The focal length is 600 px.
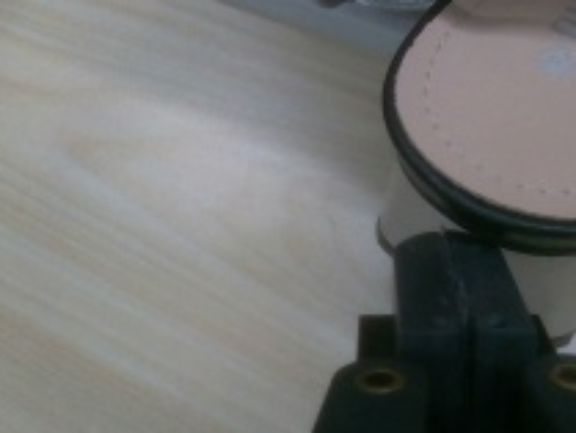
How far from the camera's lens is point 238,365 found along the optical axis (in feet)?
0.551

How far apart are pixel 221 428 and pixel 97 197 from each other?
0.081 meters

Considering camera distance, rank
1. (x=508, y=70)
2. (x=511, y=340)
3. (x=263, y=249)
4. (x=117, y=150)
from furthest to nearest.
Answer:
(x=117, y=150) → (x=263, y=249) → (x=508, y=70) → (x=511, y=340)

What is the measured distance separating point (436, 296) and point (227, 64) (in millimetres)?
138

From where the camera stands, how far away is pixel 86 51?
8.42 inches

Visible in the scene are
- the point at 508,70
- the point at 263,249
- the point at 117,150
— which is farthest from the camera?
the point at 117,150

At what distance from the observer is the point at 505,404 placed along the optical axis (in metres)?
0.072

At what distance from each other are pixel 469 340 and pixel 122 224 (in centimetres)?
13.7

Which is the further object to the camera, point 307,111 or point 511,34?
point 307,111

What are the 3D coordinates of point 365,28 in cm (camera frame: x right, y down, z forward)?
(2.4, -5.7, 18.2)

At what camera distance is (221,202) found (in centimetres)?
18.4

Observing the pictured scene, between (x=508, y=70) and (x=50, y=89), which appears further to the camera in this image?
(x=50, y=89)

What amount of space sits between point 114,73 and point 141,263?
6.6 cm

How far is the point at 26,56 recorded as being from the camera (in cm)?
21.9

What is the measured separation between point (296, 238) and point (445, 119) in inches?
3.55

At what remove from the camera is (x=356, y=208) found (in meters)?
0.173

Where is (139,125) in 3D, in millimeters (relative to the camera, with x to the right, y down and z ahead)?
(-45, -28, 200)

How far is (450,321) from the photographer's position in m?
0.076

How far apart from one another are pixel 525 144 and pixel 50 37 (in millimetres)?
182

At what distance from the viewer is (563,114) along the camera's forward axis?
87 millimetres

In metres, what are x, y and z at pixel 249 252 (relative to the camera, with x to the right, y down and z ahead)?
(-0.010, 0.010, 0.177)

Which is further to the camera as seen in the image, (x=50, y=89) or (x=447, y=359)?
(x=50, y=89)

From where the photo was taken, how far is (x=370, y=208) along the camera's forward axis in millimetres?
172
